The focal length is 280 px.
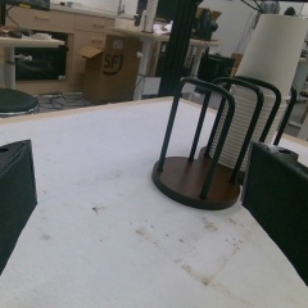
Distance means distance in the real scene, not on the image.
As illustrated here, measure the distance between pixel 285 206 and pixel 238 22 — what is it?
4747mm

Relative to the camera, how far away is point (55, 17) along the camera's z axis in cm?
255.8

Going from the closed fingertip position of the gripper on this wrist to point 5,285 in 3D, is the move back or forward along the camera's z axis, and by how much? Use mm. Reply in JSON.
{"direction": "forward", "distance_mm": 65}

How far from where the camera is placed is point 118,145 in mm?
427

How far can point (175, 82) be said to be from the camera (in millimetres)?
1643

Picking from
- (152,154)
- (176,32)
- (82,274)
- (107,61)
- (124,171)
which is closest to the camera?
(82,274)

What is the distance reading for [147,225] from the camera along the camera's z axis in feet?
0.89

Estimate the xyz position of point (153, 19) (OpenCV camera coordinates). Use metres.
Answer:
(-0.012, -1.124, 2.349)

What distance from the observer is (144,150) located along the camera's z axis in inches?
16.92

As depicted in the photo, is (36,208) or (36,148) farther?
(36,148)

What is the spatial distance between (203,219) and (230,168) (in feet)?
0.40

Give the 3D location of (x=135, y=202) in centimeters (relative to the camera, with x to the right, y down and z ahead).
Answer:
(-2.1, 5.2, 30.2)

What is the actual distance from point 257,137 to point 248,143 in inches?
1.58

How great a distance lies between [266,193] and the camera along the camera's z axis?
9.9 centimetres

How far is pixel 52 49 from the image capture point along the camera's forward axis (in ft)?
8.70

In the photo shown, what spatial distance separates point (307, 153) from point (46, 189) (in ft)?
1.62

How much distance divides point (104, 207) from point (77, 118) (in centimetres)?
26.3

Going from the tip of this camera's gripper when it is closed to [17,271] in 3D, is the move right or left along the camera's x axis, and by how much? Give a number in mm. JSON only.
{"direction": "left", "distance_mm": 93}

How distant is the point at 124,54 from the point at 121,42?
0.11m

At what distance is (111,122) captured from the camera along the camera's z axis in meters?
0.52

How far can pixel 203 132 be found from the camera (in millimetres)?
566

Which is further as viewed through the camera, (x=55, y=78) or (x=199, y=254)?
(x=55, y=78)

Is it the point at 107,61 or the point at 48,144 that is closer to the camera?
the point at 48,144

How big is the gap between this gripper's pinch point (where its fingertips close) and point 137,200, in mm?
197

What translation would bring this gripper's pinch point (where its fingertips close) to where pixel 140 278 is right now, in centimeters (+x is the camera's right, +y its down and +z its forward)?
(-0.4, 8.7, 9.9)

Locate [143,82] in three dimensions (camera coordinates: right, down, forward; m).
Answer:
(-0.104, -0.634, 2.493)

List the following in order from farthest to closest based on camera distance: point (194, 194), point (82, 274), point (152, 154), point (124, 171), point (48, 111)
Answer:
1. point (48, 111)
2. point (152, 154)
3. point (124, 171)
4. point (194, 194)
5. point (82, 274)
